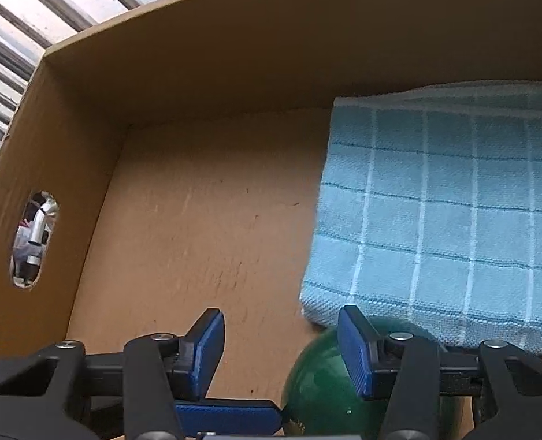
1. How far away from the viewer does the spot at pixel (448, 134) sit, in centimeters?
Roughly 20.7 centimeters.
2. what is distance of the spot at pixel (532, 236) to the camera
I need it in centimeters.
Maybe 17.0 centimeters.
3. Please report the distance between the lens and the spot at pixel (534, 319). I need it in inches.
Around 6.1 inches.
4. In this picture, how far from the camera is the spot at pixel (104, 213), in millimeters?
Roughly 359 millimeters from the viewpoint.
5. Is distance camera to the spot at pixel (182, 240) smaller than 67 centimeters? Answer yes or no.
Yes
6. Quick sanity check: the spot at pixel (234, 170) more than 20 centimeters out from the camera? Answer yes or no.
Yes
